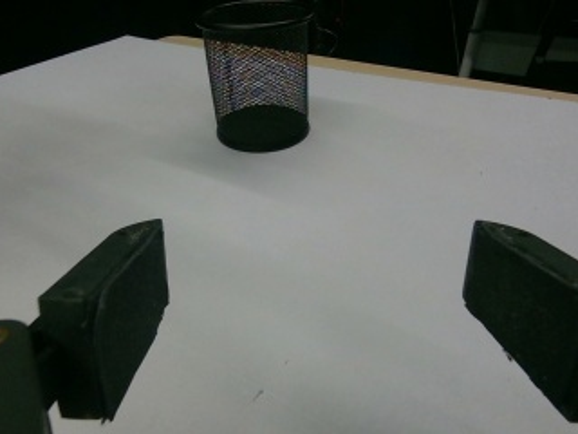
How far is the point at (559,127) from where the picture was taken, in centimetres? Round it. About 34 centimetres.
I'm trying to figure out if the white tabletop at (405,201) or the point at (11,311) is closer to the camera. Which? The point at (11,311).
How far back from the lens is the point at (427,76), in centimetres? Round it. About 50 centimetres.
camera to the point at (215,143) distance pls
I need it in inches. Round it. About 13 inches.
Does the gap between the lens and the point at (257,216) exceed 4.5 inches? Yes.
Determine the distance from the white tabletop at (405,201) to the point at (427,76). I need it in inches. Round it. About 12 inches.
